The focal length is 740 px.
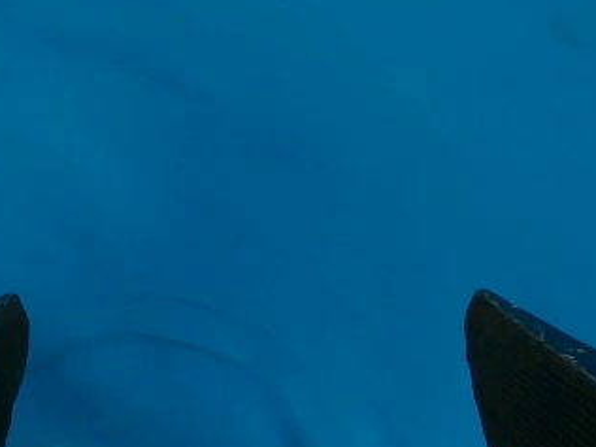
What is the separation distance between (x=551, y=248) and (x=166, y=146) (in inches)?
5.63

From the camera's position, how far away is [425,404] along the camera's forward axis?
0.26m

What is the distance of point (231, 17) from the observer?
0.28 metres

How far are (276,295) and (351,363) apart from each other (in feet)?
0.12

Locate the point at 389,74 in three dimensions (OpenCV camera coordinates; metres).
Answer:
(0.033, -0.054, 0.270)

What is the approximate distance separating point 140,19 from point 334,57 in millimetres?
75

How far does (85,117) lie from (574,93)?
0.18 metres

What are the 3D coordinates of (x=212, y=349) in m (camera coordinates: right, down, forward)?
(-0.031, 0.046, 0.266)

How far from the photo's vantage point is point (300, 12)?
274 millimetres

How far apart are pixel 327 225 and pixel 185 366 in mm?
73

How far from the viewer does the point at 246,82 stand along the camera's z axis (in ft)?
0.90

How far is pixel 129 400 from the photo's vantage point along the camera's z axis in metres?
0.27

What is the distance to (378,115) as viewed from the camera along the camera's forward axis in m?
0.27

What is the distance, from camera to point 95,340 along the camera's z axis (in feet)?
0.88

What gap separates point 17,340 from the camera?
14.3cm

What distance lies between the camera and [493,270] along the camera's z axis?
0.26m

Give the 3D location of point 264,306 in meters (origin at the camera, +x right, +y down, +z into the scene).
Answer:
(-0.012, 0.030, 0.267)
